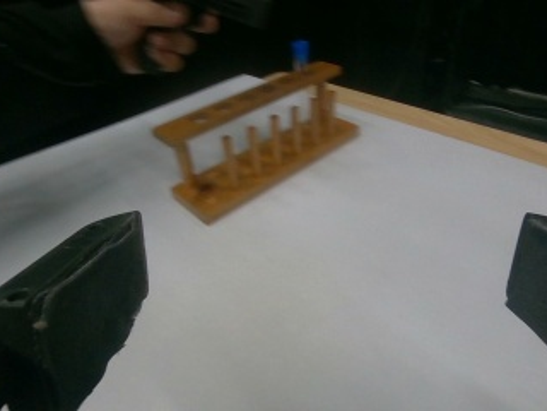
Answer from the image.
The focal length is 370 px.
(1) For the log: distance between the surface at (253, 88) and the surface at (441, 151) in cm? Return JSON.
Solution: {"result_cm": 23.4}
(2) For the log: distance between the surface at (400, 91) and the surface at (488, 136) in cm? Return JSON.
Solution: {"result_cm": 123.0}
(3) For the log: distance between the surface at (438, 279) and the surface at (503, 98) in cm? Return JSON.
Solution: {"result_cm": 200.8}
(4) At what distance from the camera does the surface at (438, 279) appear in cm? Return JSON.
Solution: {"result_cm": 28.9}
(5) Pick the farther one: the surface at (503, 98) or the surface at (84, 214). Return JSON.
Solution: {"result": "surface at (503, 98)"}
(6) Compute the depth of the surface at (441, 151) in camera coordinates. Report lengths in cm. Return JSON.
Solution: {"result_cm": 43.7}
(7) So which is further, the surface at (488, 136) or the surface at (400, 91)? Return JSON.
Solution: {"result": "surface at (400, 91)"}
